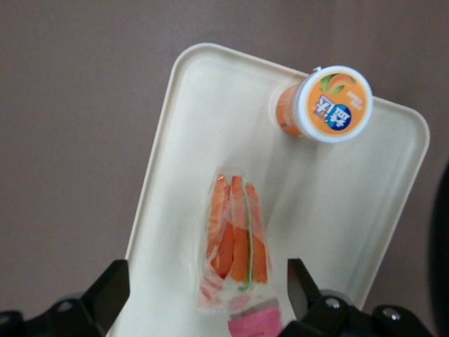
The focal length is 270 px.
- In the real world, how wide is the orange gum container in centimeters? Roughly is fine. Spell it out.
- five centimetres
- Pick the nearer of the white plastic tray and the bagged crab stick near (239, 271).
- the bagged crab stick
